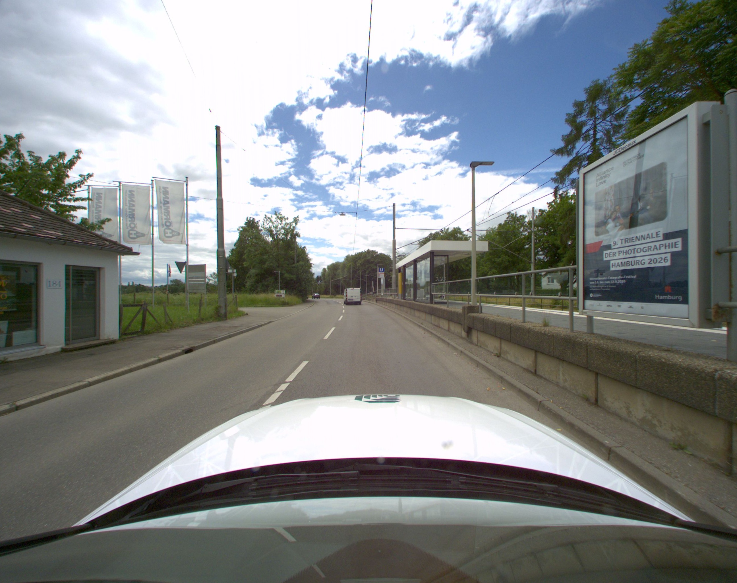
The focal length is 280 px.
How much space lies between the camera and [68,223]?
24.7ft

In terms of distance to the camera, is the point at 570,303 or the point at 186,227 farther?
the point at 186,227

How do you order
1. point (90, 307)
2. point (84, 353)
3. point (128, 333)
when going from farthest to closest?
point (128, 333) → point (90, 307) → point (84, 353)

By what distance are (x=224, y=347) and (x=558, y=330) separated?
8.52 metres

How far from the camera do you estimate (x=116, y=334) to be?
26.8 feet

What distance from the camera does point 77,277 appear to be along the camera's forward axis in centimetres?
743

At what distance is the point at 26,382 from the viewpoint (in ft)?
15.3

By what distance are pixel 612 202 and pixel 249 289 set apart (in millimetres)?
41176

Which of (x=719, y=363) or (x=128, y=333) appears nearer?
(x=719, y=363)

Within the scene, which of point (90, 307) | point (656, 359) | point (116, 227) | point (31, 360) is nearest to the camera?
point (656, 359)

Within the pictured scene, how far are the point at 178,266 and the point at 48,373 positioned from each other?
14.1 metres

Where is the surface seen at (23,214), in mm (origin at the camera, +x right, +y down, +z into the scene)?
(-8365, -1770, 6580)

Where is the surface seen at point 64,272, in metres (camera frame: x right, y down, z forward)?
(-7.68, -0.42, 6.85)

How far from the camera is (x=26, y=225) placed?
20.4 ft

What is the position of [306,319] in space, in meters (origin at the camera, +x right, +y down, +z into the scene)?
(-3.92, 1.70, 16.03)

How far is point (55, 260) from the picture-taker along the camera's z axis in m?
6.69

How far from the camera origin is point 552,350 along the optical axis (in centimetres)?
385

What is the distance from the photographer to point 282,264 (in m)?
37.8

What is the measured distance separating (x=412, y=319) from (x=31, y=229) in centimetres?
1233

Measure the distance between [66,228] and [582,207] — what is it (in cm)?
1152

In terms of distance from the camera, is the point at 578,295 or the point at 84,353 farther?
the point at 84,353

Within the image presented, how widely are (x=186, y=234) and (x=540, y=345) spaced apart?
16173 mm

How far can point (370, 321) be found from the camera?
14509 millimetres
